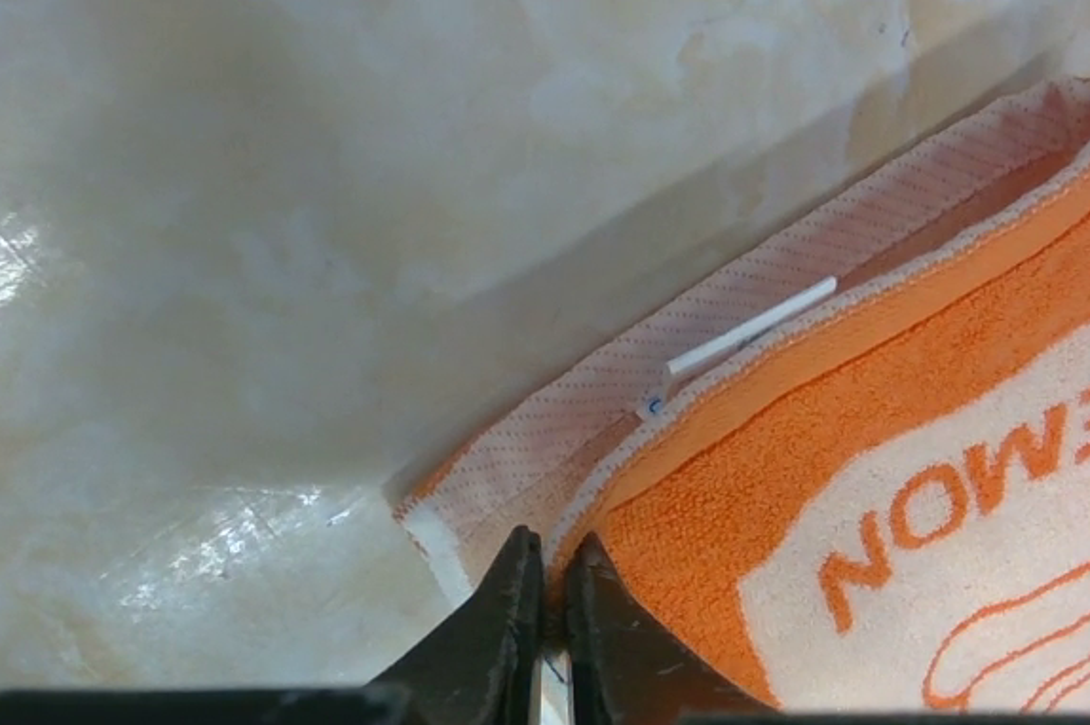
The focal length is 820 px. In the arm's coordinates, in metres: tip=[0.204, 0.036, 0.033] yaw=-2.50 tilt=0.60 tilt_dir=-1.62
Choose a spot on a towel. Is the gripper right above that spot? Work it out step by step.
Towel: at (845, 509)
Spot straight below the gripper: (518, 504)
Offset right in the picture ≈ 0.080 m
Offset up in the picture ≈ -0.015 m
Picture right, in the arm's axes = (cos(yaw), sin(yaw)) = (cos(-2.50), sin(-2.50)) = (-0.801, -0.598)
Picture up, in the arm's axes = (-sin(yaw), cos(yaw)) = (0.598, -0.801)
Move = offset right × picture right + offset up × picture up = 0.080 × (-0.801, -0.598) + (-0.015) × (0.598, -0.801) = (-0.073, -0.036) m
Goal = tip + move = (0.204, 0.036) + (-0.073, -0.036) = (0.131, 0.000) m
Length of the move = √((-0.073)² + (-0.036)²) = 0.081 m
Lined up (within 0.02 m)? 0.081 ≥ 0.02, so no
